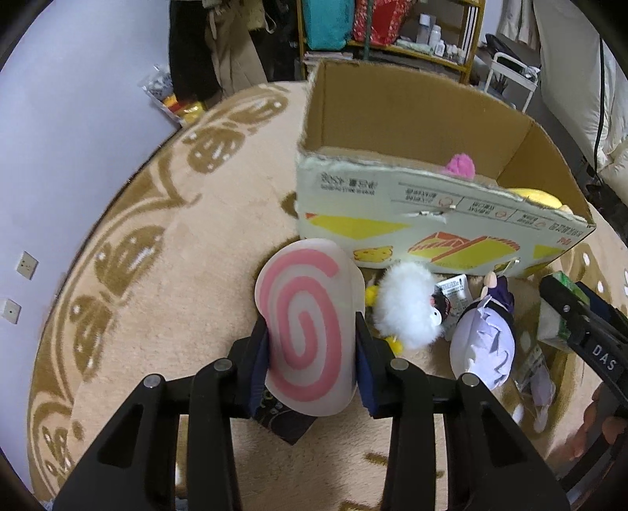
Operator: What distance is there between the cardboard box at <411, 204> and the purple doll at <484, 342>? Answer in centimetres. Leave out the unit.
Robot: 9.5
Operator: The purple doll at <484, 342> is how far from the camera? Answer in centimetres. Leave out the unit.
Robot: 11.2
Operator: please estimate depth for the cardboard box at <411, 204>
Answer in centimetres. Leave out the unit.
Robot: 11.1
Operator: Can you tell me which is farther away, the pink-spiral cushion at <304, 326> or pixel <229, 132>?
Robot: pixel <229, 132>
Operator: dist pixel <126, 375> to the white fluffy toy at <408, 304>? Answer in centimetres. Leave out the unit.
Robot: 23.3
Operator: The white fluffy toy at <408, 304> — depth? Answer in centimetres. Leave out the unit.
Robot: 14.1
Operator: Please report the distance between the lens and pixel <111, 323>. Answer in centimetres. Leave out the unit.
Robot: 16.9
Operator: Depth-wise, which is further back, pixel <126, 375> or the rug at <188, 243>?
Robot: rug at <188, 243>
